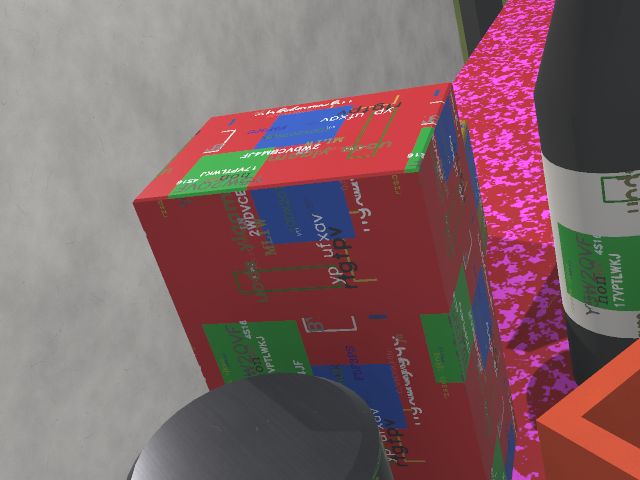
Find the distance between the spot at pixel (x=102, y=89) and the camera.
Roughly 26.4 inches
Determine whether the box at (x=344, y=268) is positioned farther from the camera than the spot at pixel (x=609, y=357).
No
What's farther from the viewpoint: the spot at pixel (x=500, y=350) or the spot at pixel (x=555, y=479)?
The spot at pixel (x=500, y=350)
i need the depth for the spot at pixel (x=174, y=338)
Roughly 29.5 inches
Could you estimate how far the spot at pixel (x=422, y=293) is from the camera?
Roughly 10.1 inches
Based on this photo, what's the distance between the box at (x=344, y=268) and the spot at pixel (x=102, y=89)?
Roughly 18.4 inches
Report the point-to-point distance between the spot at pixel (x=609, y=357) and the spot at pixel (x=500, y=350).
Roughly 1.9 inches
